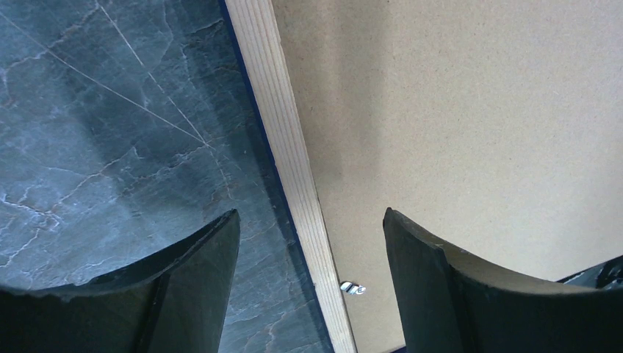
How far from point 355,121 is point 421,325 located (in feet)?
0.299

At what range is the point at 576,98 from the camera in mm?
192

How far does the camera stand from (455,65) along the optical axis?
15.3 cm

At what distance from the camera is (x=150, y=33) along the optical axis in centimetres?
11.3

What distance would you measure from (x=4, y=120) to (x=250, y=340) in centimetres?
18.5

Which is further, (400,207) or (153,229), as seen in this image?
(400,207)

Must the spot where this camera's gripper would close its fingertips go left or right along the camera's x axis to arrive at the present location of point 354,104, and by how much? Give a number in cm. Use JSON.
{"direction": "right", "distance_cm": 1.9}

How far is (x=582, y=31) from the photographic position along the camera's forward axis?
0.555 ft

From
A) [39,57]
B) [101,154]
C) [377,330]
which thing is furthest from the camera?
[377,330]

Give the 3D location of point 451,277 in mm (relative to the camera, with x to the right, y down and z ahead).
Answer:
(33, 25, 78)

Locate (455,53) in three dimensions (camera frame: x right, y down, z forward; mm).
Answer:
(66, -59, 150)

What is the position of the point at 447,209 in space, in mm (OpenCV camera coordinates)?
(85, 21, 207)

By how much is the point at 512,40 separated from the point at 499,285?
141 mm

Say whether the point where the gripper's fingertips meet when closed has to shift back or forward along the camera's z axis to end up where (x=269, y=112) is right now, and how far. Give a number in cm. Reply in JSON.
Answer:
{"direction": "back", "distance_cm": 2.3}

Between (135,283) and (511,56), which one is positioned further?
(511,56)

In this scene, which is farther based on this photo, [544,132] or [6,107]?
[544,132]

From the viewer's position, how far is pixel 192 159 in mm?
142

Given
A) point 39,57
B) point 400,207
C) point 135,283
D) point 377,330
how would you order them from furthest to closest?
point 377,330 → point 400,207 → point 39,57 → point 135,283

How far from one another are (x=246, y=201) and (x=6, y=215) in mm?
94

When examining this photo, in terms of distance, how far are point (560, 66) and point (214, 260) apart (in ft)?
0.670

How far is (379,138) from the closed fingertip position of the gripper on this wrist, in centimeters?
5.2

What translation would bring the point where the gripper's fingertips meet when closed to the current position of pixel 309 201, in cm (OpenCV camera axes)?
(-0.1, -0.7, 0.7)

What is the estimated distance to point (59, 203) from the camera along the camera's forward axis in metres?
0.128

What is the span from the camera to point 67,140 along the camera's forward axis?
11.8 centimetres

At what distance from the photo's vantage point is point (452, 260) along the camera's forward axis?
87 millimetres

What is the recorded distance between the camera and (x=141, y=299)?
0.210 feet

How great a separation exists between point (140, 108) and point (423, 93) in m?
0.126
